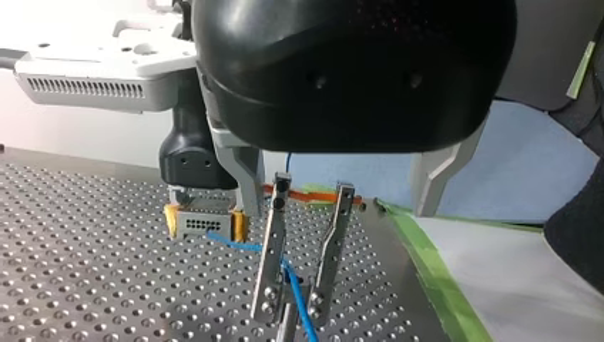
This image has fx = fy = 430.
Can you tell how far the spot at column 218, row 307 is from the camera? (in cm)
approximately 34.9 cm
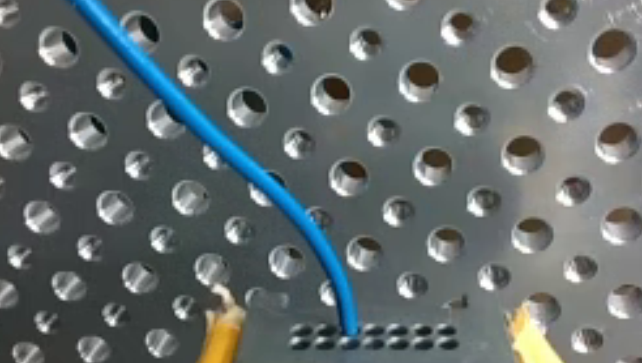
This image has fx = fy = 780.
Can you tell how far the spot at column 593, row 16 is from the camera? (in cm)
approximately 16.1 cm
